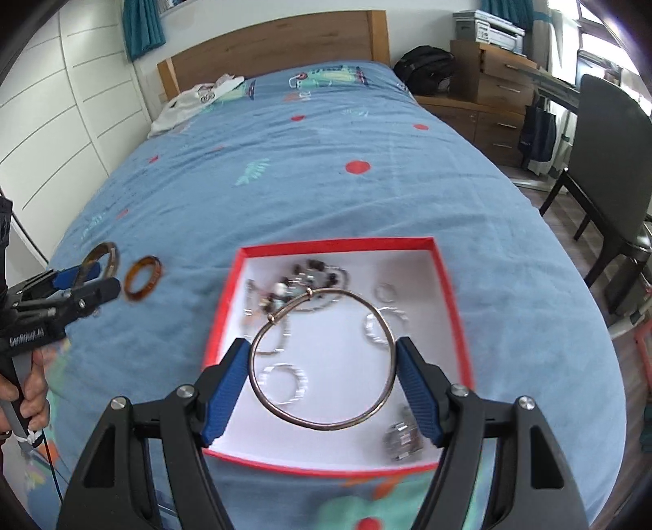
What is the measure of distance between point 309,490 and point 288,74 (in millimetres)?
1489

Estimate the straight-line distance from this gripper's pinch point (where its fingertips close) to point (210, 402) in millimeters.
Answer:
71

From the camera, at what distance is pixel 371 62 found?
3.284 feet

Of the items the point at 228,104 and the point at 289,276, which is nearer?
the point at 289,276

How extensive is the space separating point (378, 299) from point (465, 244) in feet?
0.427

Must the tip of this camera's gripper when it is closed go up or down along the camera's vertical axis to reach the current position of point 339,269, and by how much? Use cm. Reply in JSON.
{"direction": "up", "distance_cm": 4.2}

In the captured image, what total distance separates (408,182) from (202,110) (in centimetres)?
122.9

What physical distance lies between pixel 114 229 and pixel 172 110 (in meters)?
1.121

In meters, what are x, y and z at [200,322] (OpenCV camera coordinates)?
(-0.132, 0.051, 0.245)

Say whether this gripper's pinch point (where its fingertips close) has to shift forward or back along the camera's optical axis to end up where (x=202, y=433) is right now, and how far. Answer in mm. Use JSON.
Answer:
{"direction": "back", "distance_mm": 70}

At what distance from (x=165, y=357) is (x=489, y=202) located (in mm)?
476

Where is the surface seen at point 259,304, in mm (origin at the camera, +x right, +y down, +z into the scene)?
(-65, 31, 256)

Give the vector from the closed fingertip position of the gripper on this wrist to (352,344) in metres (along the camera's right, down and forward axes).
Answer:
(0.026, 0.026, 0.088)

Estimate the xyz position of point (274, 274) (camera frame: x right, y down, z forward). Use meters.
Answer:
(-0.054, 0.000, 0.275)

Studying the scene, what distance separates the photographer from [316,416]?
7.13 inches

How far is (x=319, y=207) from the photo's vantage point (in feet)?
1.116

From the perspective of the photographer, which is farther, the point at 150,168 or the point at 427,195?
the point at 150,168

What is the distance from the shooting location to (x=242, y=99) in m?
0.978

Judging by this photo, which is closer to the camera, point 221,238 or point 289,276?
point 289,276

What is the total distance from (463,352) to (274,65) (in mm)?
1751

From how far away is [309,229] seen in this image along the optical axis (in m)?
0.313

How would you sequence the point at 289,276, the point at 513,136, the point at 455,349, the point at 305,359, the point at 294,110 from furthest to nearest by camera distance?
1. the point at 513,136
2. the point at 294,110
3. the point at 289,276
4. the point at 305,359
5. the point at 455,349

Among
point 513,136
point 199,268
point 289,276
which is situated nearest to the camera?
point 289,276

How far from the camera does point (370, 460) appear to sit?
0.152m

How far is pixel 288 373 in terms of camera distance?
207mm

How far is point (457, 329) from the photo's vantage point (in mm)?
177

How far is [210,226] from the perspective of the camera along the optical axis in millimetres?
346
